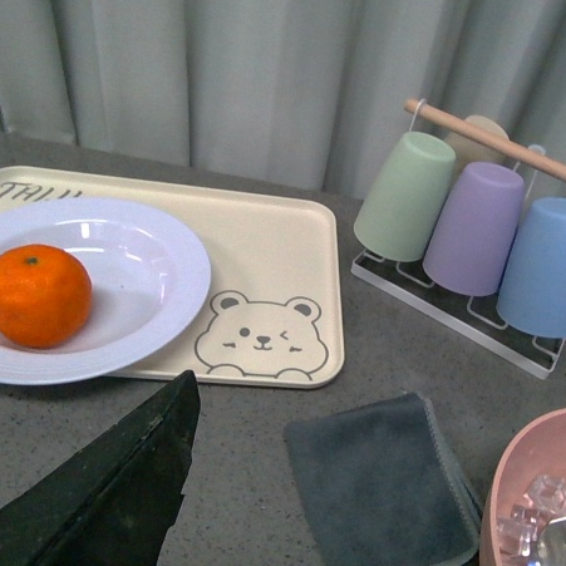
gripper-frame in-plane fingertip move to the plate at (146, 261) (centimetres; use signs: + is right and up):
-20.9, -16.2
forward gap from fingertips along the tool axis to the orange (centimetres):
22.2
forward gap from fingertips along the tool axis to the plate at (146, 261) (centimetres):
34.2
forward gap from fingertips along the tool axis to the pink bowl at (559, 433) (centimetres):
16.0
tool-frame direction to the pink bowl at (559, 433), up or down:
down
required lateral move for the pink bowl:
right
